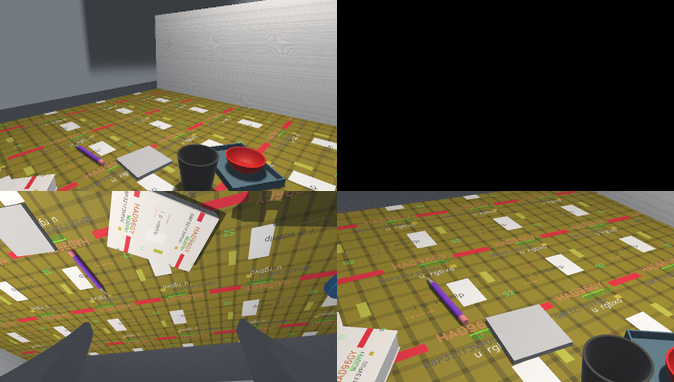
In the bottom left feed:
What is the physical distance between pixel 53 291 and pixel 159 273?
31.2cm

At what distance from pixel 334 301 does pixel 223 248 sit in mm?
390

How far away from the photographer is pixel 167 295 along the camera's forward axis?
1.453ft

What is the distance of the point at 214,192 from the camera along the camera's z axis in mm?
266

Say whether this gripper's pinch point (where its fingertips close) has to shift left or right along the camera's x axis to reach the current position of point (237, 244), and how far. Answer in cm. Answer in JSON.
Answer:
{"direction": "right", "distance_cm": 14.8}

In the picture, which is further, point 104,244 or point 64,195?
point 104,244

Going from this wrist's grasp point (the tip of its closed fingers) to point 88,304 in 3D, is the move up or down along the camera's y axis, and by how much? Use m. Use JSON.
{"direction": "down", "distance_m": 0.027}

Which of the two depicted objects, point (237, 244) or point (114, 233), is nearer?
point (114, 233)

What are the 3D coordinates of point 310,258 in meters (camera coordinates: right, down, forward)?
(0.317, -0.063, 0.349)

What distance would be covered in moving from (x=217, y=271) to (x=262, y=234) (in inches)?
4.65

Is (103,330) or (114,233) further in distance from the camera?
(103,330)

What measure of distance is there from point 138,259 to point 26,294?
1.200 feet

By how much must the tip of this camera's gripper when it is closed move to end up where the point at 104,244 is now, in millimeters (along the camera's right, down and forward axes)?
(-136, -119, 228)

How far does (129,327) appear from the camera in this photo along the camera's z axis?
56.4 cm

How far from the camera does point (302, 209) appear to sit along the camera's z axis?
0.921ft

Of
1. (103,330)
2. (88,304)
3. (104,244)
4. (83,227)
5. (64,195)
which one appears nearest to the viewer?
(64,195)

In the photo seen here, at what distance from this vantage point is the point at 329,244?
1.064 ft

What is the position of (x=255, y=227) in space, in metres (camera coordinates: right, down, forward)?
(0.169, -0.115, 0.305)

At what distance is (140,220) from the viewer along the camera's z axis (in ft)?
0.888

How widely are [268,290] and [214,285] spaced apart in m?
0.148

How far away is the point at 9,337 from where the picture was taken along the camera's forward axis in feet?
2.092

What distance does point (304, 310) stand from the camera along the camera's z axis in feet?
1.558

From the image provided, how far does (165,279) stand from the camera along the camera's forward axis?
40.2 cm

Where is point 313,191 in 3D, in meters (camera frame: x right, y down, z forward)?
(0.243, -0.159, 0.261)

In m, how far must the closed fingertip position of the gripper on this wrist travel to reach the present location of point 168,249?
0.223

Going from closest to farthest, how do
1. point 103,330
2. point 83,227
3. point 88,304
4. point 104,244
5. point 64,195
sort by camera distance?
point 64,195, point 83,227, point 104,244, point 88,304, point 103,330

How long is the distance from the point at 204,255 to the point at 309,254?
0.749ft
